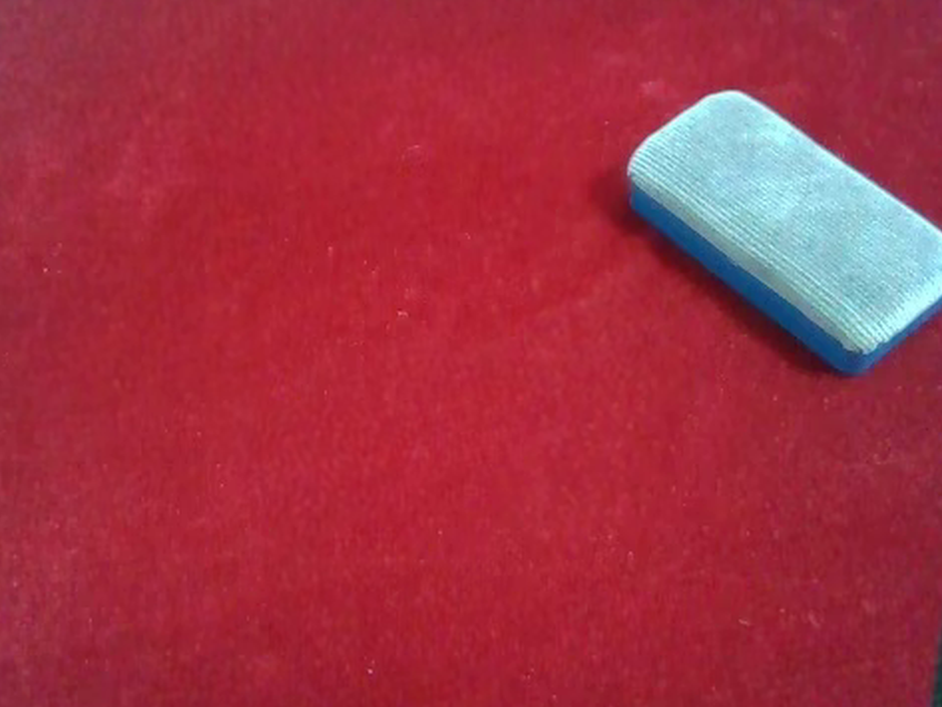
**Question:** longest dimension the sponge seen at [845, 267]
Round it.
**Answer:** about 0.11 meters

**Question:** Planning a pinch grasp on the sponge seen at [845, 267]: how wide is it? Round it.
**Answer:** about 0.06 meters

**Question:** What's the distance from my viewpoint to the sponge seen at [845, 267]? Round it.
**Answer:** about 0.40 meters

